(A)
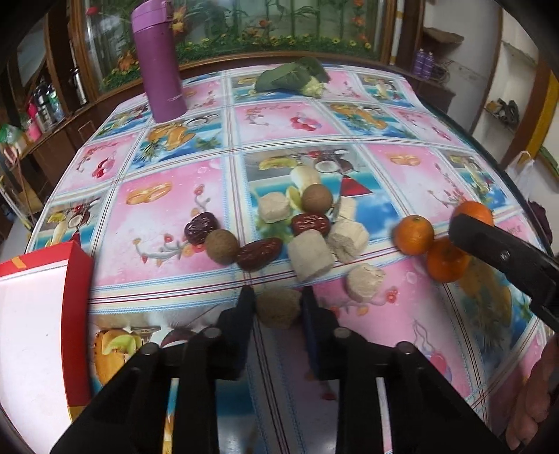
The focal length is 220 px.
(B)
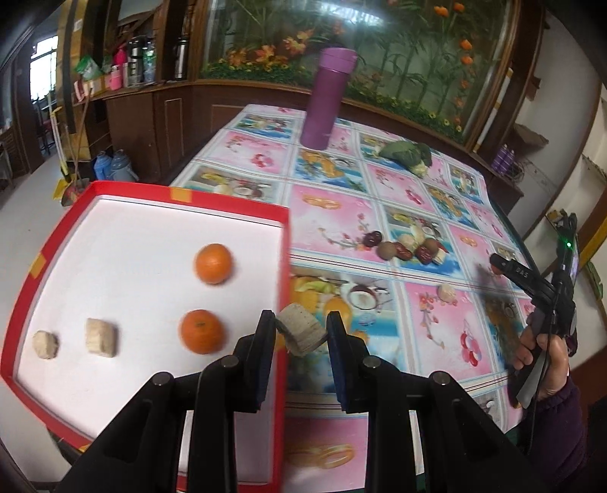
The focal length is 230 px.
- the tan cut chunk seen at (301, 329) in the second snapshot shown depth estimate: 0.11m
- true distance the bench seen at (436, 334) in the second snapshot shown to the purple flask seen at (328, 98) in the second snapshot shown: 0.42m
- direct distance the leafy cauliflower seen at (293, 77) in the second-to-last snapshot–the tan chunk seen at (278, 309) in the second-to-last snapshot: 0.37m
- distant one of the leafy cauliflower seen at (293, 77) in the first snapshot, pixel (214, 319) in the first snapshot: The leafy cauliflower seen at (293, 77) in the first snapshot
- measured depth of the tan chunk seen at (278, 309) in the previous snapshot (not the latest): 0.11m
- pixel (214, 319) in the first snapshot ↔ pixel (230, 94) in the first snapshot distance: 0.39m
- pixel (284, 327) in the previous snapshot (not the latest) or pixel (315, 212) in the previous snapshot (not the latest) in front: Pixel (284, 327) in the previous snapshot (not the latest)
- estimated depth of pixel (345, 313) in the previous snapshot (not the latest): 0.12m
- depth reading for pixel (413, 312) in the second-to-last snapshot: 0.12m
